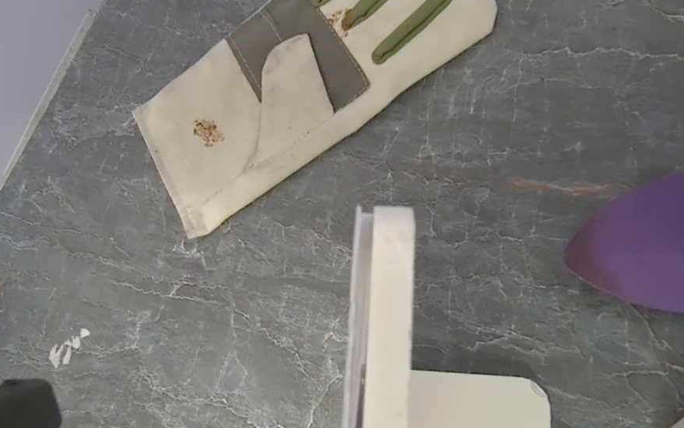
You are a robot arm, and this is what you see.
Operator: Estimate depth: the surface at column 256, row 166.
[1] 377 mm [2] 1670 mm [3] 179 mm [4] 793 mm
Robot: [1]
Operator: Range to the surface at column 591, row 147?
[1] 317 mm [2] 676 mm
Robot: [1]
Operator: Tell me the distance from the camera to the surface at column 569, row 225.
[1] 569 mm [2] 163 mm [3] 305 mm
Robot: [3]
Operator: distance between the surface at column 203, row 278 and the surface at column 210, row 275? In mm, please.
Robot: 6 mm
